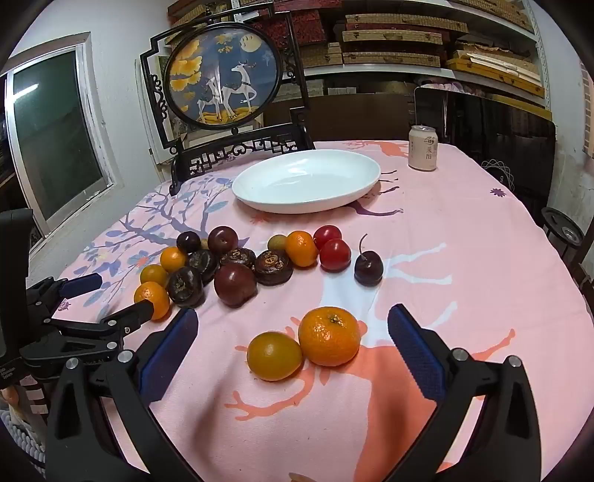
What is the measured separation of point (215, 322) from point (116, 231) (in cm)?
41.8

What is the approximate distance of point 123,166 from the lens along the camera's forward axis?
1058 millimetres

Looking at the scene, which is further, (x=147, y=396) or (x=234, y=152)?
(x=234, y=152)

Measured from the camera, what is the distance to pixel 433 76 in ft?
2.681

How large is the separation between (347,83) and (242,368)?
1380mm

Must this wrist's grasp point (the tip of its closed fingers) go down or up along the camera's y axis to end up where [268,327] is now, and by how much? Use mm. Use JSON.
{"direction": "down", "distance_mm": 37}

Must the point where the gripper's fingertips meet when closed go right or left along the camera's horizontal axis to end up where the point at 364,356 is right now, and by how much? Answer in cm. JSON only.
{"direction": "right", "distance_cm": 5.2}

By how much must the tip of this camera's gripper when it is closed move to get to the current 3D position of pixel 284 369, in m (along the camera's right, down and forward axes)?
(-0.007, 0.047, 0.004)

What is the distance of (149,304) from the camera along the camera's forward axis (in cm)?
15.9

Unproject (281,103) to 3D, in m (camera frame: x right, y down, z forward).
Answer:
(-0.070, -0.801, 1.141)

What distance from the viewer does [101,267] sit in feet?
1.001

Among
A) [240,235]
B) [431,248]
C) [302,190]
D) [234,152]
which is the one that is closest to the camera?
[431,248]

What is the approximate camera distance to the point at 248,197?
0.382m

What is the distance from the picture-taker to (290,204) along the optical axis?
0.937ft

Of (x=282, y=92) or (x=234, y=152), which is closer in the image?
(x=234, y=152)

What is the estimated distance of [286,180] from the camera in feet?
1.414

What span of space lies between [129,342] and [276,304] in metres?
0.170

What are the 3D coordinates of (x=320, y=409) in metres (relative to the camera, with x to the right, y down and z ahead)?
(0.018, 0.111, 0.121)

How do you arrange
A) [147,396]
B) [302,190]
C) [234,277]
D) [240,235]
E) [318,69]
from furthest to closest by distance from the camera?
[318,69], [302,190], [240,235], [234,277], [147,396]

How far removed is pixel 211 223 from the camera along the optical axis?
13.85 inches

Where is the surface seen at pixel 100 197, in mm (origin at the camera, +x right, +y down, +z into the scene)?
(-1123, -261, 954)

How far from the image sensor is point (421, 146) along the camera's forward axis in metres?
0.380

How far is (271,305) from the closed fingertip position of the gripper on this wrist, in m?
0.084

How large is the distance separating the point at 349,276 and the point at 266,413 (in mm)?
147

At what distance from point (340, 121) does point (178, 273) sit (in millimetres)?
1185

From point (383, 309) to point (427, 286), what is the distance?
2.05 inches
